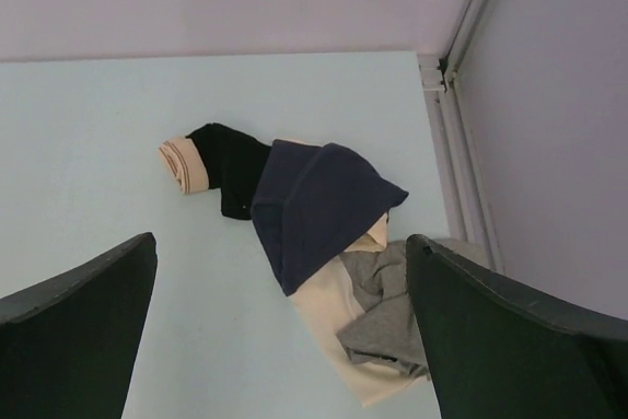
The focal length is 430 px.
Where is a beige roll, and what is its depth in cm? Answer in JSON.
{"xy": [177, 163], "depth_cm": 53.7}
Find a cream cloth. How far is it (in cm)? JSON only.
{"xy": [341, 363], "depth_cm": 44.9}
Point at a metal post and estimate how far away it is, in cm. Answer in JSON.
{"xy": [453, 147], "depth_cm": 58.0}
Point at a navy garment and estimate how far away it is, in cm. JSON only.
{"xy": [322, 212], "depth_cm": 49.8}
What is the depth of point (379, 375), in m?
0.438
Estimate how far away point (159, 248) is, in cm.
52.5
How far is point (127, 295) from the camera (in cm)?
12.1
